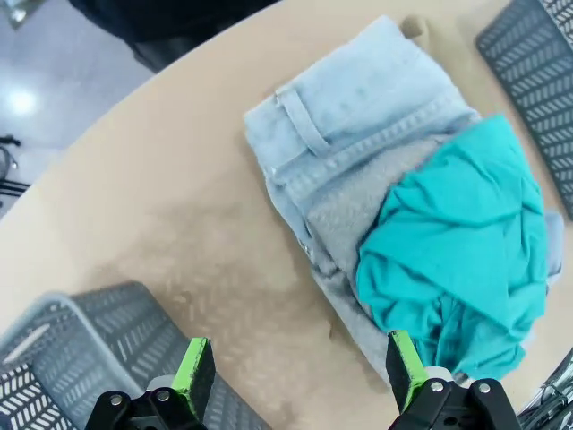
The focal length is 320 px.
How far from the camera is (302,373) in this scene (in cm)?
29.9

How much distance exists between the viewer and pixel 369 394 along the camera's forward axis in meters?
0.309

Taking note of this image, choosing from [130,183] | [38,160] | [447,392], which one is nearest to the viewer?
[447,392]

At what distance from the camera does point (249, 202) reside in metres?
0.291

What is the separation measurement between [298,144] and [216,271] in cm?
13.7

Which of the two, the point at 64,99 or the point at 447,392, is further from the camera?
the point at 64,99

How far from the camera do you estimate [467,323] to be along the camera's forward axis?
20.5 centimetres

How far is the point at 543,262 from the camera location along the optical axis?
21.4cm

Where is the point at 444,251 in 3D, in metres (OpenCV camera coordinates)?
(0.107, 0.021, 0.200)

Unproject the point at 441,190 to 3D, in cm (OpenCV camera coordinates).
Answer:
(10.9, -2.0, 20.7)

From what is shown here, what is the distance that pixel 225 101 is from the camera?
11.33 inches

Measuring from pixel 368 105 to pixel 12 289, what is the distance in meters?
0.392

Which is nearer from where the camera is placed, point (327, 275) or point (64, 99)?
point (327, 275)

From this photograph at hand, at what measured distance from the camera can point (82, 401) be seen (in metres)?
0.265

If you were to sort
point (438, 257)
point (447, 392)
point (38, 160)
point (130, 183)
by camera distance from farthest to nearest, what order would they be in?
point (38, 160) > point (130, 183) > point (438, 257) > point (447, 392)

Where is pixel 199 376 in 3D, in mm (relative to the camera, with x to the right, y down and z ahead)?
(-31, 57, 106)

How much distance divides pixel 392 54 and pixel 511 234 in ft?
0.560

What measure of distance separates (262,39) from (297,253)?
0.702 feet

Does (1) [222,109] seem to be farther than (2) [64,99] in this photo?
No

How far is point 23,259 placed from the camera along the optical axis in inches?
10.26

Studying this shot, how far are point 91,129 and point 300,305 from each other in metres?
0.266

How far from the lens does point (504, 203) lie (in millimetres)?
206

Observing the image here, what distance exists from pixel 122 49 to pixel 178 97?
3.363ft
